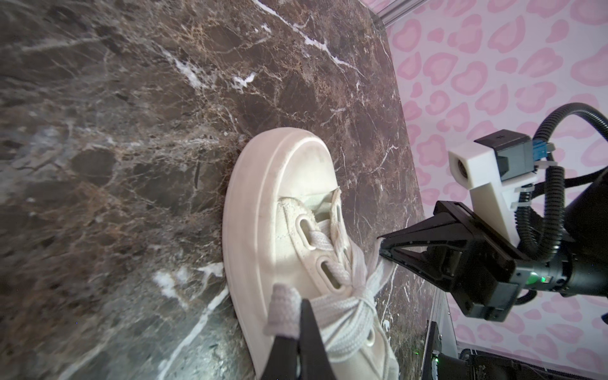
Say the depth of pixel (438, 308). In mm, please. 601 mm
Depth comparison between pixel (314, 175) and pixel (334, 271): which is farther? pixel (314, 175)
Pixel (98, 76) vs pixel (287, 31): is the first one nearer the camera? Yes or no? yes
Along the viewing direction, how far away is pixel (84, 366) in mm? 93 mm
distance from camera to pixel (291, 143) in mm? 147 mm
What is the true 3D distance from pixel (334, 271) to pixel (84, 366) in mm? 131 mm
Between pixel (98, 76) and pixel (291, 143), how far is it in mm? 108 mm
